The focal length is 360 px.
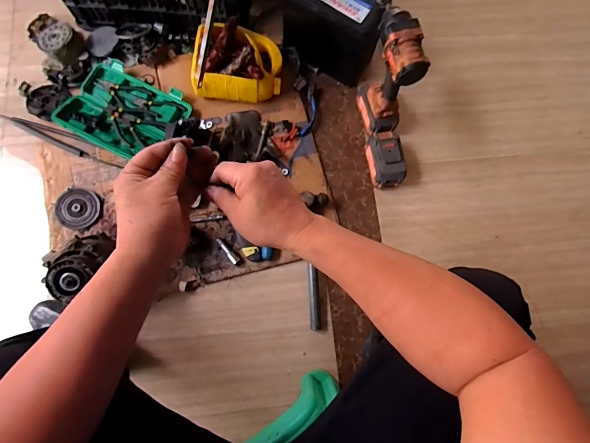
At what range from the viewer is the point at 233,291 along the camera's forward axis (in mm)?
869

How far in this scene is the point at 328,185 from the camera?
93.9 cm

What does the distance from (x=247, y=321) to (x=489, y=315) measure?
639 mm

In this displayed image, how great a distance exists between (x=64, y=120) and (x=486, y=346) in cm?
104.2

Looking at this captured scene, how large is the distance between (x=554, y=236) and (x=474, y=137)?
330 millimetres

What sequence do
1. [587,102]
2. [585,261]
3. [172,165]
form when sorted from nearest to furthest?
[172,165] → [585,261] → [587,102]

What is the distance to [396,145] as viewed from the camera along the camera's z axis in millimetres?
888

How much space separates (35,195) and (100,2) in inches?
21.69

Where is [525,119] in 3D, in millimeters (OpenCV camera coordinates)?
(643, -283, 1009)

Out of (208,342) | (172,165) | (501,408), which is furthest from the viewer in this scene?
(208,342)

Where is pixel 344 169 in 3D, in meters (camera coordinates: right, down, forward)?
(0.132, -0.137, 0.957)

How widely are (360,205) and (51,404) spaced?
763 mm

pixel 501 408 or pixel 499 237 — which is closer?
pixel 501 408

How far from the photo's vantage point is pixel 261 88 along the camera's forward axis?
91.6 centimetres

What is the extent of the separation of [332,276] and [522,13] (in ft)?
4.027

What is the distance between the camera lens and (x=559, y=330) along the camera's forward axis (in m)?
0.873

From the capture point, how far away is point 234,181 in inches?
14.08

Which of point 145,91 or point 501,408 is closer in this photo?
point 501,408

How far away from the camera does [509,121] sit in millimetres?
1004

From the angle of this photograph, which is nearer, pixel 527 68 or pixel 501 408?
pixel 501 408

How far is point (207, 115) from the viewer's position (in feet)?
3.173

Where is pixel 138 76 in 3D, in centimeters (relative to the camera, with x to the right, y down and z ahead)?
(-43.3, -39.9, 99.4)

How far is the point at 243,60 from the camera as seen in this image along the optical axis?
87.8 centimetres
